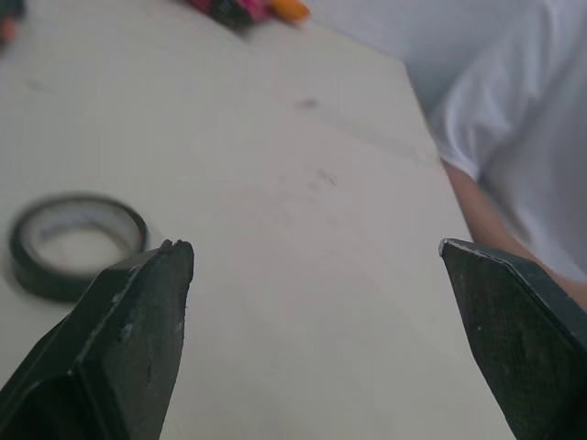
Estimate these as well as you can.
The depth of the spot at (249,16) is 0.456 metres.
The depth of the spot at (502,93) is 0.511 metres.
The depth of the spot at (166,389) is 0.076 metres.
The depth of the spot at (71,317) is 0.058 metres.
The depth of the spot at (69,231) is 0.156 metres.
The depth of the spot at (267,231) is 0.207 metres.
